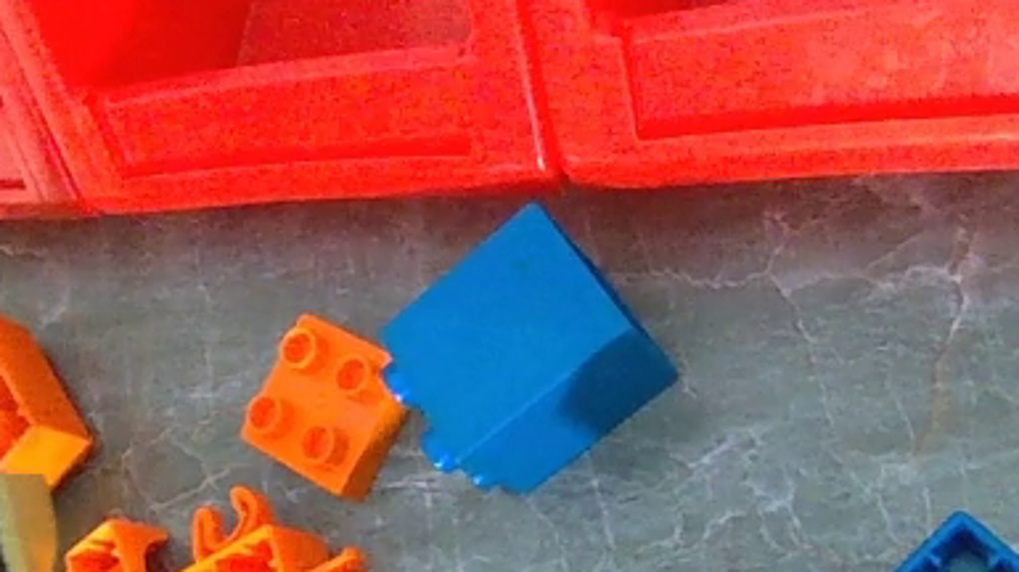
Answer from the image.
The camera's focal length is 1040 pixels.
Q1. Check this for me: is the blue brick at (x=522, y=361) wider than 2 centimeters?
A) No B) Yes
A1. B

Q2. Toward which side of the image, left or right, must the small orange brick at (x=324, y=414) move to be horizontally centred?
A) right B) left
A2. A

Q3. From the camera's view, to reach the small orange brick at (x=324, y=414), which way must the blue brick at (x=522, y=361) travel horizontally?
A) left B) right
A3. A

